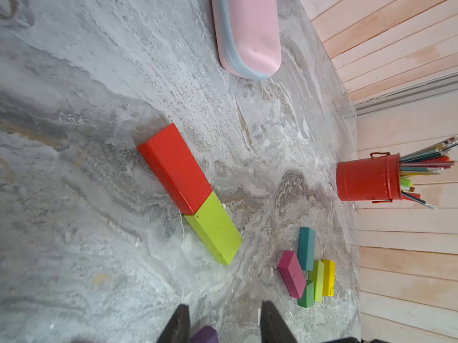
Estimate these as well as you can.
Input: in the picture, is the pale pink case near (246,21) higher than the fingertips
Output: yep
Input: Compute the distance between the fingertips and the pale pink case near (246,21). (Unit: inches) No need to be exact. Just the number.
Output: 8
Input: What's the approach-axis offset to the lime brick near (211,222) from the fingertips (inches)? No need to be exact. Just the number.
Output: 3
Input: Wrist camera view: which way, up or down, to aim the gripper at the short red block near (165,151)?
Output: up
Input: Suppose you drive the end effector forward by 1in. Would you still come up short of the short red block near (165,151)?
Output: yep
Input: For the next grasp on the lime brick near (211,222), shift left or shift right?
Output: left
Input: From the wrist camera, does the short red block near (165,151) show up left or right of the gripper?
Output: left
